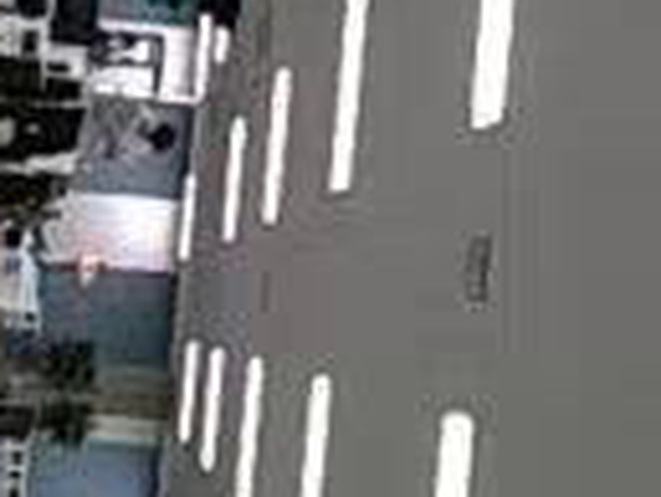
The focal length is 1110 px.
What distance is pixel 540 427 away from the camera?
3.81m

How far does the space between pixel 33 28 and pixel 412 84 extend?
3732 mm

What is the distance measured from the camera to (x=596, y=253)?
3598mm

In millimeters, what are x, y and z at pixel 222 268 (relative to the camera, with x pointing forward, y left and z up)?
(10191, 1018, -190)

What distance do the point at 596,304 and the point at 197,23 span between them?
7584 mm

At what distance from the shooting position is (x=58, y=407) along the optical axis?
35.816 feet

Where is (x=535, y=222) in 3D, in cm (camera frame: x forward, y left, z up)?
(402.2, -67.2, 8.3)

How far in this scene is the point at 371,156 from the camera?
20.214 feet

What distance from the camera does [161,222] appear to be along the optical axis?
1131.0 cm

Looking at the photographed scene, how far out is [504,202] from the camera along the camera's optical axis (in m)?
4.30

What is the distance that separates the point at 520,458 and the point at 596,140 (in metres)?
1.09

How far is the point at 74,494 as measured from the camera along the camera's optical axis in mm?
10873

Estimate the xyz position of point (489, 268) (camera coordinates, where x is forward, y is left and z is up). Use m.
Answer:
(4.372, -0.567, -0.082)

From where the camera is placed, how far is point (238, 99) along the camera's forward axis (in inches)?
401.02

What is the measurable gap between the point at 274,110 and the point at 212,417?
9.143ft

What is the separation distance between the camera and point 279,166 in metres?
8.47

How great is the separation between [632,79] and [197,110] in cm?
785.3
